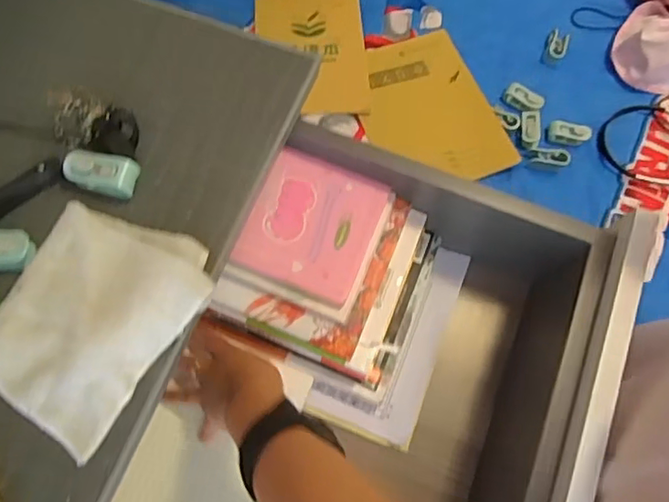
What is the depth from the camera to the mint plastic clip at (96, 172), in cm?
44.2
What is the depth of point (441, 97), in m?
0.818
